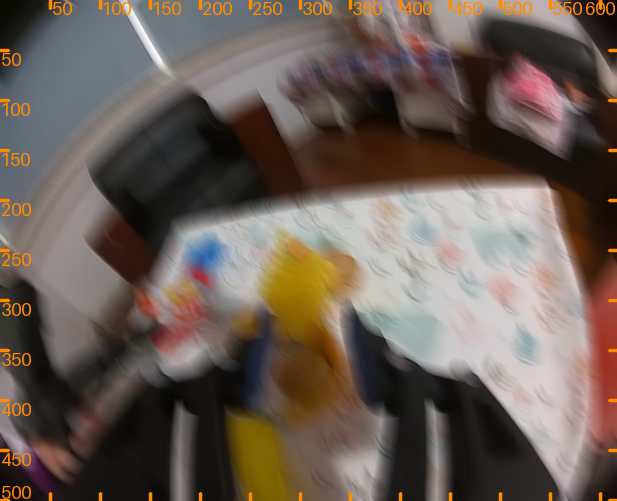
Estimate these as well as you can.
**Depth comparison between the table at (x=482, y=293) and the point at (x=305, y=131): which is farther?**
point at (x=305, y=131)

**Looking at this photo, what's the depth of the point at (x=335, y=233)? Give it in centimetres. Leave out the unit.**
23.3

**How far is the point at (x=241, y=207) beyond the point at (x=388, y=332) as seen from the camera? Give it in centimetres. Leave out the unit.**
78.3

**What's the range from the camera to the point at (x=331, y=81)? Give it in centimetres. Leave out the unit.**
126.4

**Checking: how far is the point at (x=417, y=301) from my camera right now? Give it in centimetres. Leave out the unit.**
16.2

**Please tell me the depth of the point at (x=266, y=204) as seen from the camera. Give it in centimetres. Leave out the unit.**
102.5

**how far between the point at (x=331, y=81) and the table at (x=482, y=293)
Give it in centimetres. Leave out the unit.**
162.5

